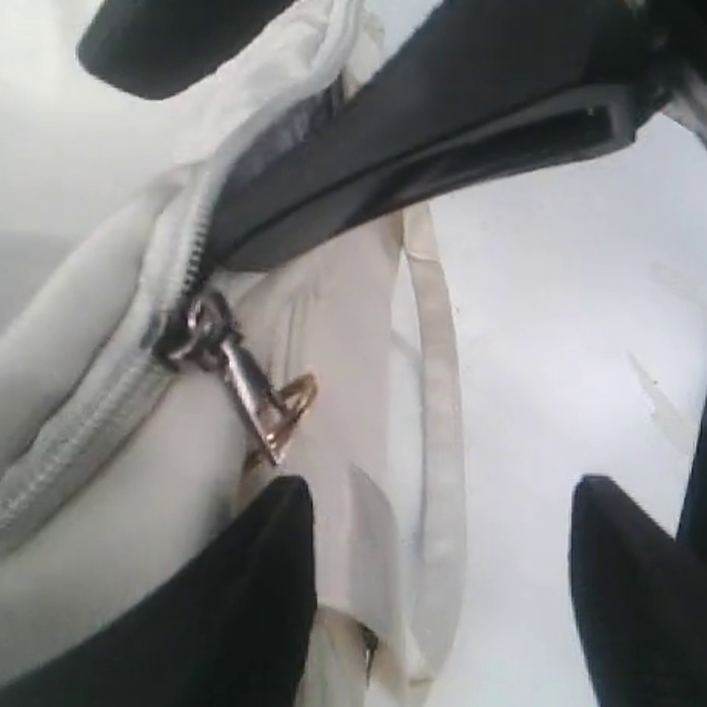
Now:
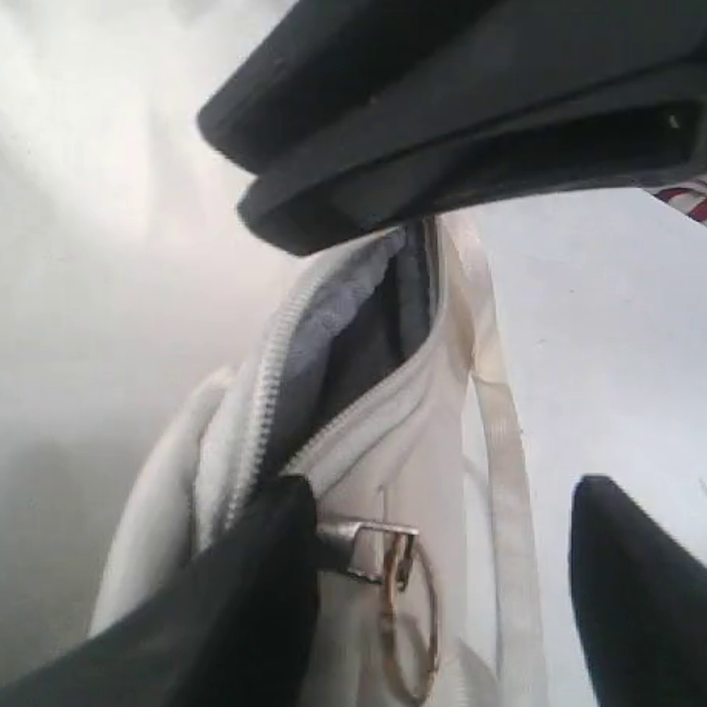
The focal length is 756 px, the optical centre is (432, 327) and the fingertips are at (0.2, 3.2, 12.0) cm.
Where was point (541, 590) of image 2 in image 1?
[465, 446]
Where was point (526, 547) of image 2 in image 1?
[453, 411]
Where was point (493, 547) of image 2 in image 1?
[422, 413]
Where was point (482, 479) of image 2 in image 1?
[415, 354]
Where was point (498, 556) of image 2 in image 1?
[426, 420]
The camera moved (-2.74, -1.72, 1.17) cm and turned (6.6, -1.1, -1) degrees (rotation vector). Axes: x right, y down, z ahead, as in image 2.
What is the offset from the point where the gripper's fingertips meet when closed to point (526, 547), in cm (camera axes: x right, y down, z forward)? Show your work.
Match in image 1: (453, 411)
Lens distortion: small
Without the rotation = (453, 411) rotated by (-6.6, 1.1, 1) degrees = (466, 501)
Shift in x = 466 - 526 = -60 px
Pixels from centre = 466 - 432 = 34 px
Depth = (focal length * move right - pixels from centre * move ahead) / shift = (756 * (-2.74) - 34 * 1.17) / (-60) = (-2071.44 - 39.78) / (-60) = -2111.22 / (-60) = 35.2 cm
Right of the camera = (x - centre x) * depth / focal length = (526 - 432) * 35.2 / 756 = 4.4 cm
Down from the camera = (y - centre y) * depth / focal length = (547 - 327) * 35.2 / 756 = 10.2 cm
Offset = (right, down, depth) - fingertips = (4.4, 10.2, 35.2) - (0.2, 3.2, 12.0) = (4.2, 7.0, 23.2) cm
Between the fingers? no
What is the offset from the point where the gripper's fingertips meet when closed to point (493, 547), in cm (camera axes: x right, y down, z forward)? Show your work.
Match in image 1: (422, 413)
Lens distortion: small
Without the rotation = (422, 413) rotated by (-6.6, 1.1, 1) degrees = (434, 503)
Shift in x = 434 - 493 = -59 px
Pixels from centre = 434 - 432 = 2 px
Depth = (focal length * move right - pixels from centre * move ahead) / shift = (756 * (-2.74) - 2 * 1.17) / (-59) = (-2071.44 - 2.34) / (-59) = -2073.78 / (-59) = 35.1 cm
Right of the camera = (x - centre x) * depth / focal length = (493 - 432) * 35.1 / 756 = 2.8 cm
Down from the camera = (y - centre y) * depth / focal length = (547 - 327) * 35.1 / 756 = 10.2 cm
Offset = (right, down, depth) - fingertips = (2.8, 10.2, 35.1) - (0.2, 3.2, 12.0) = (2.6, 7.0, 23.1) cm
Between the fingers? no
